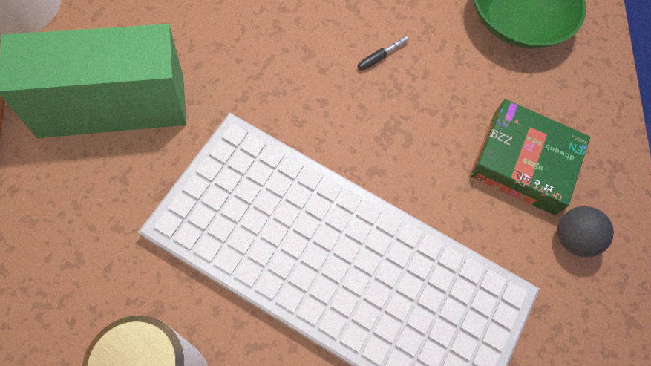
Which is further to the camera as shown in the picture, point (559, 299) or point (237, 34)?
point (237, 34)

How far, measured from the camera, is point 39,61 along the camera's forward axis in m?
0.421

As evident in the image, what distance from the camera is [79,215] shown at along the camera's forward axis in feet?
1.494

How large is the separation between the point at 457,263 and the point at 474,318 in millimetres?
45

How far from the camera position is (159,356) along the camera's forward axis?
29.3cm

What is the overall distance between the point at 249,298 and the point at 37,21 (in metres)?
0.326

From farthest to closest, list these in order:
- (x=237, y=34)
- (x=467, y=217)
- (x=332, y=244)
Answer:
(x=237, y=34)
(x=467, y=217)
(x=332, y=244)

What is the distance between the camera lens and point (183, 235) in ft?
1.441

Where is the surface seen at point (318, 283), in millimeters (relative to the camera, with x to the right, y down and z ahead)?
(-6, 79, 434)

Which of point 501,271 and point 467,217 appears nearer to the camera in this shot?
point 501,271

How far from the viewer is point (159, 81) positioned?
42.7 cm

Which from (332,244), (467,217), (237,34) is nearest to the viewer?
(332,244)

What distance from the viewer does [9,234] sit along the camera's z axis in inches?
17.50

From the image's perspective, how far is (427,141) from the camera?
1.673 feet

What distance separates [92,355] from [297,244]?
0.188 metres

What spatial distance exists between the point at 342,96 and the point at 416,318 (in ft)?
0.699

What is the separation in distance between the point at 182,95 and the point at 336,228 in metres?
0.179

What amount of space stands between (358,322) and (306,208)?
0.333ft

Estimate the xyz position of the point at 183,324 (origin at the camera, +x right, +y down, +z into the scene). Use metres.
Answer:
(-0.110, 0.109, 0.430)

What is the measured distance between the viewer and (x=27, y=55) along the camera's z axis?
1.384ft

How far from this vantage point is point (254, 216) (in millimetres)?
450

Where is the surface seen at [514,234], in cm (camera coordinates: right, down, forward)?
(16.4, 4.4, 48.2)
